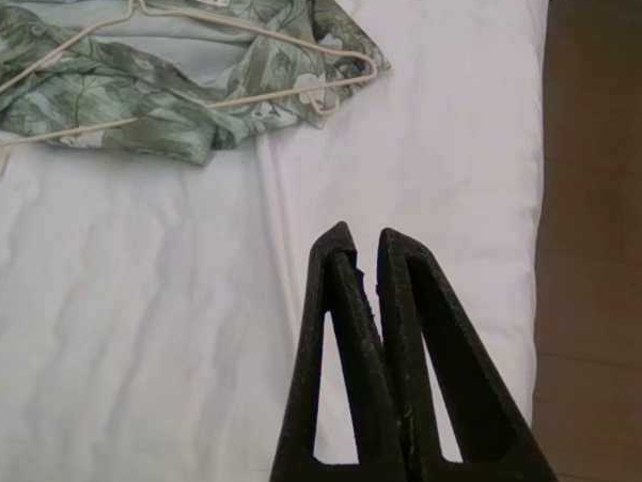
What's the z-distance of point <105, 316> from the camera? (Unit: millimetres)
I'd say 542 millimetres.
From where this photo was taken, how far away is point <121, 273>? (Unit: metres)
Its depth is about 0.561 metres.
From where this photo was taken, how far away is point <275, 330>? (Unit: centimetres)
Point <275, 330> sits about 53.7 centimetres away.
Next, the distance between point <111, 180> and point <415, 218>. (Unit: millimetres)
It comes to 265 millimetres.
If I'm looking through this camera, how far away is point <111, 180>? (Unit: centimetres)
About 60.1 centimetres from the camera.
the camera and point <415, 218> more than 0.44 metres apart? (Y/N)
Y.
